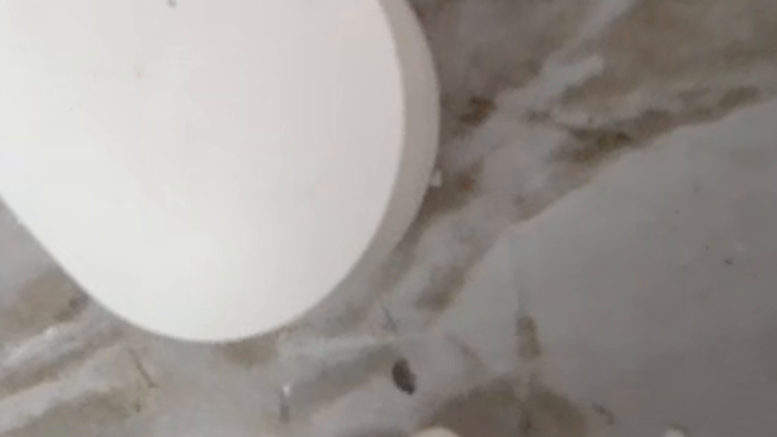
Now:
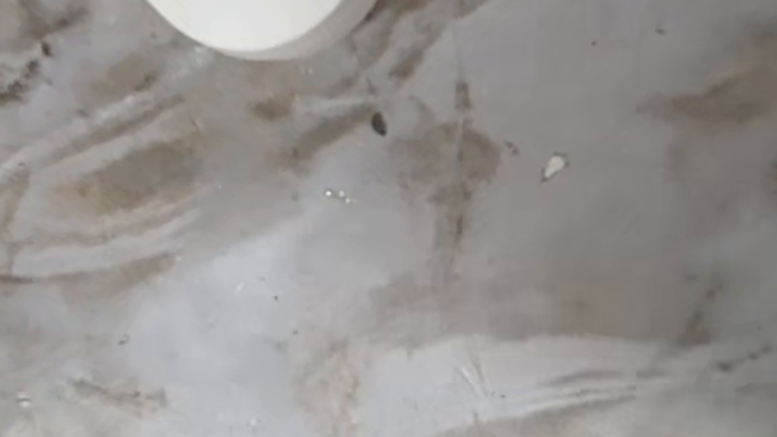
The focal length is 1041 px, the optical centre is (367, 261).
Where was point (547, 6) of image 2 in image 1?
[653, 206]
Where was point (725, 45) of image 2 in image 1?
out of view
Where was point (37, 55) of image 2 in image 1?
out of view
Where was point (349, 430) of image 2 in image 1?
out of view
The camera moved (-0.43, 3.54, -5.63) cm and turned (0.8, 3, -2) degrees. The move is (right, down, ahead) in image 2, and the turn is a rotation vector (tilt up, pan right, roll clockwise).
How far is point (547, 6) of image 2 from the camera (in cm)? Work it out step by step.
Same point in image 1: (653, 206)
Lens distortion: small, but non-square pixels can throw off triangulation
Depth ~ 16.7 cm
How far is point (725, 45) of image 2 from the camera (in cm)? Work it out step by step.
Same point in image 1: out of view, so can't triangulate
Depth ~ 16.2 cm
